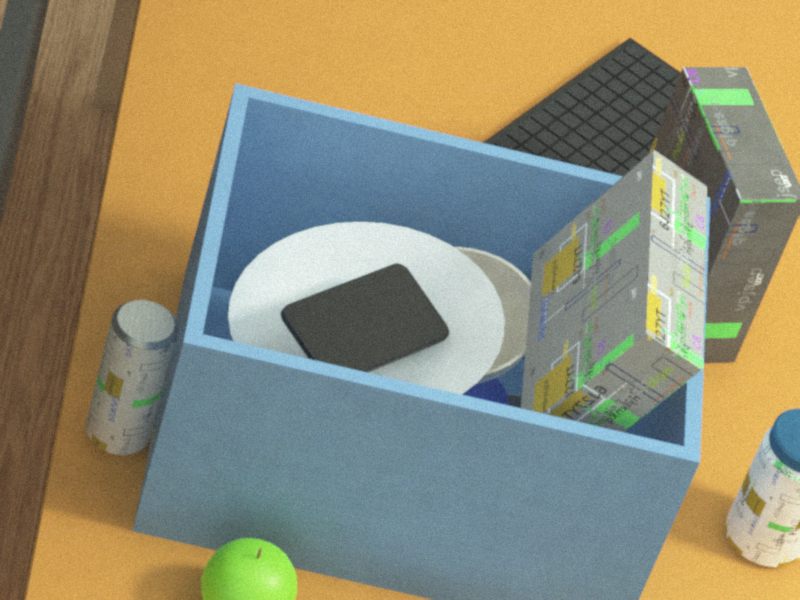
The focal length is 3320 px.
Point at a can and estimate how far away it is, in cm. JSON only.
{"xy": [131, 377], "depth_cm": 260.7}
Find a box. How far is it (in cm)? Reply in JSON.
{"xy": [619, 301], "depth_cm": 253.8}
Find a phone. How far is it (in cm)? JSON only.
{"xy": [366, 320], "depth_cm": 258.9}
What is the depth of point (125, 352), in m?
2.591
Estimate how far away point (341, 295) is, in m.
2.589
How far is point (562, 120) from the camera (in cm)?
306.8
